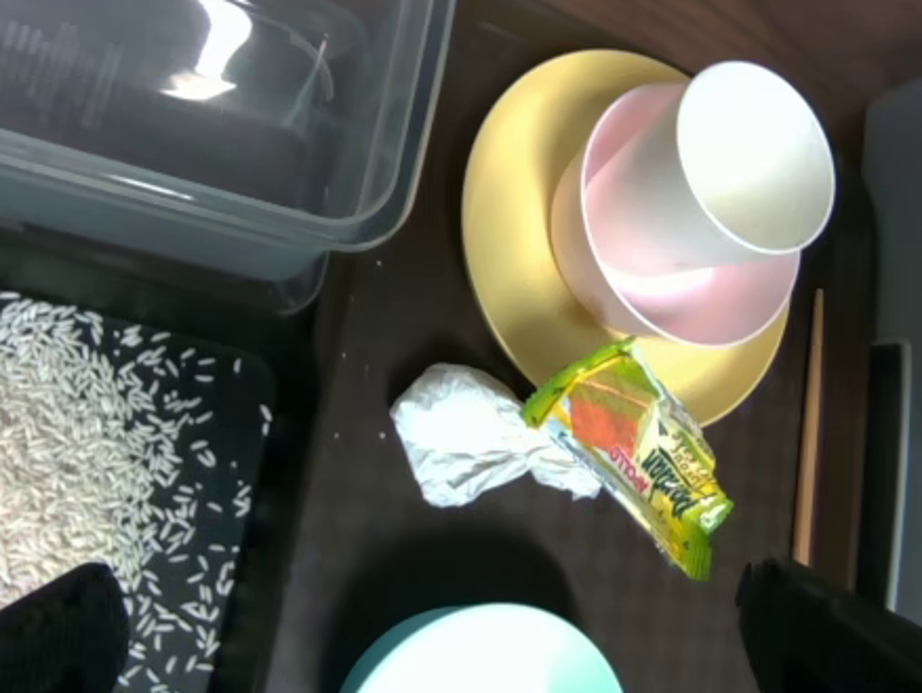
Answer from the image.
TCP lateral offset to the yellow-green wrapper: right: 73 mm
the light blue bowl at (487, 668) relative offset (hand frame): right: 24 mm, down: 162 mm and forward: 120 mm
fingertip plane to the yellow-green wrapper: 171 mm
